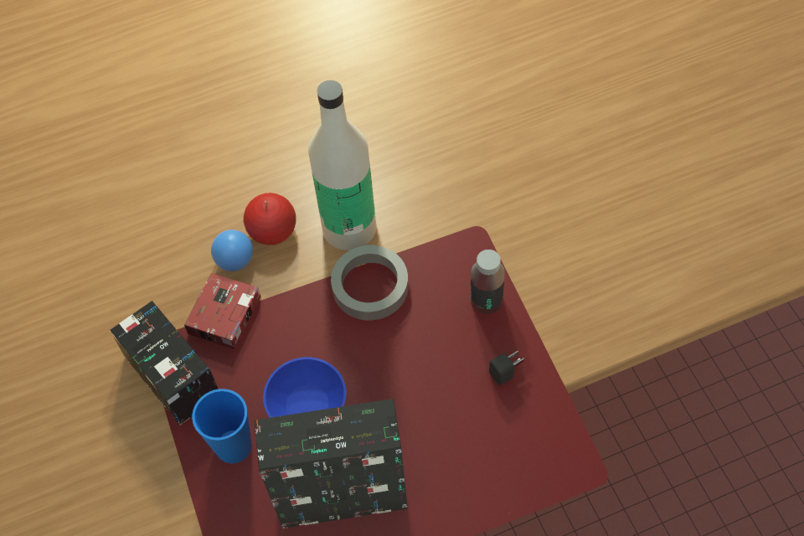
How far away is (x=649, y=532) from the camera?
2071mm

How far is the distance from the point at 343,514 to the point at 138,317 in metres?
0.362

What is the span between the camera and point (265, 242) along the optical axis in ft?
5.163

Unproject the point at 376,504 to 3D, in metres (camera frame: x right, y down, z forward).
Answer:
(-0.031, 0.283, 1.375)

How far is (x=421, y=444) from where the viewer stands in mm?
1448

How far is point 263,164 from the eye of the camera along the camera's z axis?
1.677m

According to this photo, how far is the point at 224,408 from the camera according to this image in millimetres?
1417

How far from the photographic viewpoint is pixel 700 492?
2105 mm

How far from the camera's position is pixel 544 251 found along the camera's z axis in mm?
1584

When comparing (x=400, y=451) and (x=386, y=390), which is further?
(x=386, y=390)

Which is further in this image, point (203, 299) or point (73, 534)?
point (203, 299)

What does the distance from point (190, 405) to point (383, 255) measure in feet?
1.072

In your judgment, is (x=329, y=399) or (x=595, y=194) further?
(x=595, y=194)

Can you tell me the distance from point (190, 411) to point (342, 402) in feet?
0.641

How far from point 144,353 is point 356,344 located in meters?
0.275

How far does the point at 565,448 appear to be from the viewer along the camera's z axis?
1438 mm

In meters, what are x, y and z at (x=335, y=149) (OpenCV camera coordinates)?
(-0.082, -0.146, 1.417)
